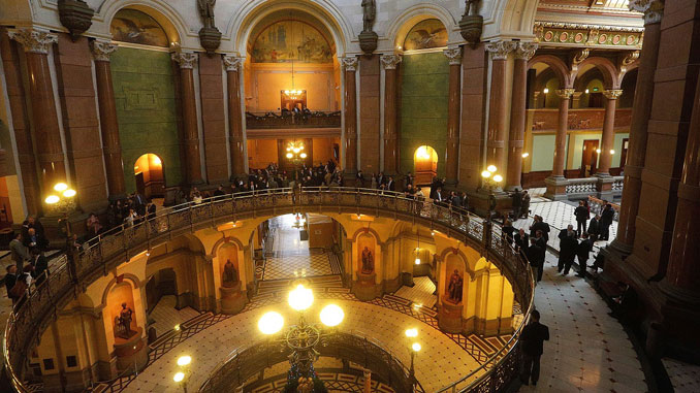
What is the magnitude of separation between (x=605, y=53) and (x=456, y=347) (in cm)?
1462

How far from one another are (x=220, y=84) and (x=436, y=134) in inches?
380

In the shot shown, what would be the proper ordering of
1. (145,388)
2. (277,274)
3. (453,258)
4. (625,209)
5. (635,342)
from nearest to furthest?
(635,342) → (625,209) → (145,388) → (453,258) → (277,274)

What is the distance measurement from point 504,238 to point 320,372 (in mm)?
8828

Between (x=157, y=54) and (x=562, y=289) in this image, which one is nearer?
(x=562, y=289)

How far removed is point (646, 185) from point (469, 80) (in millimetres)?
8796

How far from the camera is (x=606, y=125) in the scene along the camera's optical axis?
1964 cm

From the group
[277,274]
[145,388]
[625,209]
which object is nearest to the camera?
[625,209]

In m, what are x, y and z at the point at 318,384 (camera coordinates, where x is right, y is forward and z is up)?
(-0.71, 9.70, -4.25)

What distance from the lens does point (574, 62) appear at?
18.8 m

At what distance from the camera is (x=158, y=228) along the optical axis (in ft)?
45.3

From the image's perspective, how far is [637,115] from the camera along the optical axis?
29.5ft

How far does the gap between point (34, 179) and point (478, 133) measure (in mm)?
15110

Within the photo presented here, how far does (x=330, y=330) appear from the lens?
7039mm

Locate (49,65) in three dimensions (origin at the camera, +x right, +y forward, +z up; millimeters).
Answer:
(-9175, 13078, 3997)

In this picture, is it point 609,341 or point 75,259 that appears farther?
point 75,259

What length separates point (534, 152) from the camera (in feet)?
74.3

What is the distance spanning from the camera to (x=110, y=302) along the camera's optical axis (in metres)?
14.8

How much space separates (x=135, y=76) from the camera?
16750mm

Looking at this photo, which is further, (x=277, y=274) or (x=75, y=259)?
(x=277, y=274)

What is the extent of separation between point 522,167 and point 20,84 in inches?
848

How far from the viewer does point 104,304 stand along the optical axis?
45.3 ft

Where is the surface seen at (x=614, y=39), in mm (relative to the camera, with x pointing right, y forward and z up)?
(10929, 17703, 6476)
